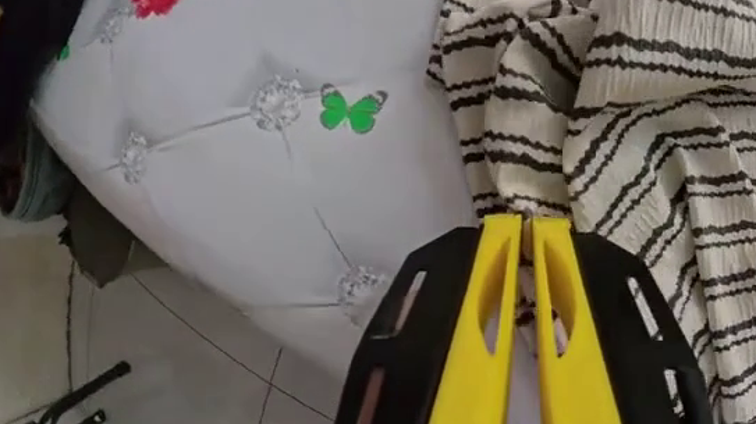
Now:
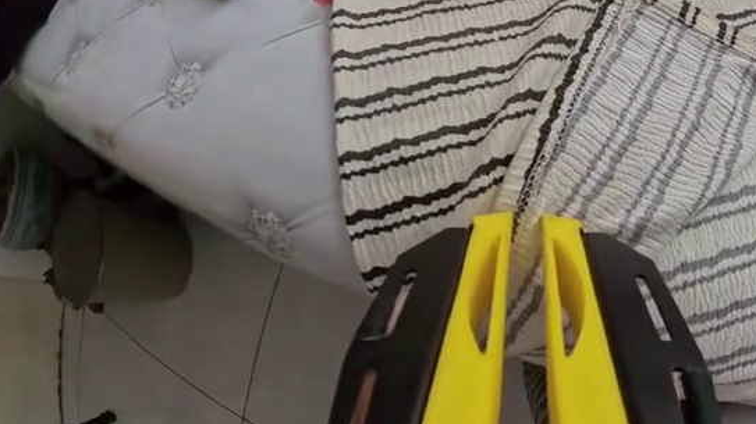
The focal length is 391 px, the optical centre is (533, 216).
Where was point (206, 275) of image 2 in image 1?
hidden
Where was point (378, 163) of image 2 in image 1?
hidden
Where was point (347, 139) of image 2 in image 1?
hidden
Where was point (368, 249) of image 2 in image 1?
out of view
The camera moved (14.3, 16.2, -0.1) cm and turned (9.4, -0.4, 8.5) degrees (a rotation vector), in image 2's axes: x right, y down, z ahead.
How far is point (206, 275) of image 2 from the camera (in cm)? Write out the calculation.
Same point in image 1: hidden, so can't triangulate
Estimated depth: about 86.9 cm
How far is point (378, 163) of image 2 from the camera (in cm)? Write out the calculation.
Same point in image 1: hidden, so can't triangulate
Estimated depth: about 17.8 cm
